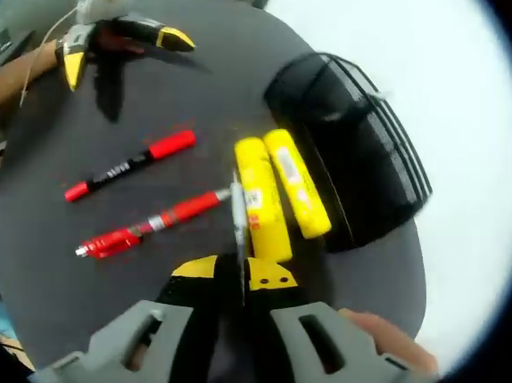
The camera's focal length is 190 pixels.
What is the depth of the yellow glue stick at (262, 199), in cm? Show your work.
Real size ≈ 2.7 cm
Opposite edges: (245, 203), (278, 197)
Apparent size = √((278 - 245)² + (203 - 197)²) = 34 px
Depth = focal length × real size / apparent size = 190 × 2.7 / 34 = 15.1 cm
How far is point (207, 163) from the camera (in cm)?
17.7
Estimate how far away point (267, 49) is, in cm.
33.6
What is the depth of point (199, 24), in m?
0.321
